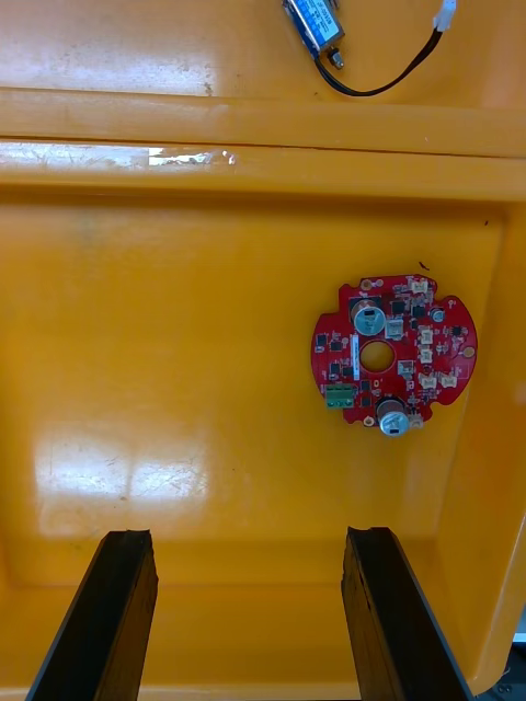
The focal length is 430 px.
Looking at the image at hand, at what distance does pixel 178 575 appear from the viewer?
30.7cm

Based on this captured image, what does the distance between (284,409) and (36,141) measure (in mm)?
185

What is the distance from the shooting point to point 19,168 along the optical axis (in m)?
0.154

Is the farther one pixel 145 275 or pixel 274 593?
pixel 274 593

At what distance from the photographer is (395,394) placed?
25.0 centimetres

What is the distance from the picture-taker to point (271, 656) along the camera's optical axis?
0.904ft

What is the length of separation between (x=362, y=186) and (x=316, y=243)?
0.070 metres

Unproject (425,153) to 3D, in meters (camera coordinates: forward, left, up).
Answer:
(0.156, -0.063, 0.068)

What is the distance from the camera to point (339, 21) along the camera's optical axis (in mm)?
196

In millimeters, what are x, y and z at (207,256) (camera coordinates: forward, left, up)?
(230, 24, 44)

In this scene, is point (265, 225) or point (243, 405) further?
point (243, 405)

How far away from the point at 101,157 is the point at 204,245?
8.2cm

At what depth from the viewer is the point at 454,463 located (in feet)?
0.908

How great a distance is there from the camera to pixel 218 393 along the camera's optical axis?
0.847ft

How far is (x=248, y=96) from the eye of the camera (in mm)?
206

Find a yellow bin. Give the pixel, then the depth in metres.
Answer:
(164, 328), 0.243 metres

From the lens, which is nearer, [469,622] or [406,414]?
[406,414]

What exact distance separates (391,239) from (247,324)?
3.58 inches
